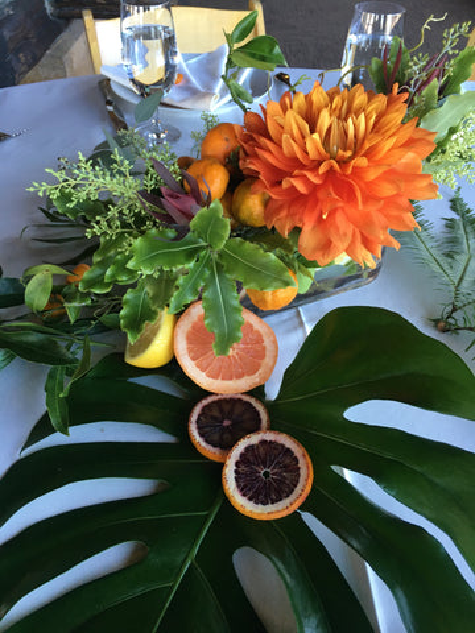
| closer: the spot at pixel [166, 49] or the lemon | the lemon |
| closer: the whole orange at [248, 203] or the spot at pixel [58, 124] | the whole orange at [248, 203] |
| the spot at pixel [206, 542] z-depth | 690 millimetres |
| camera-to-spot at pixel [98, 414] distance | 773 millimetres |
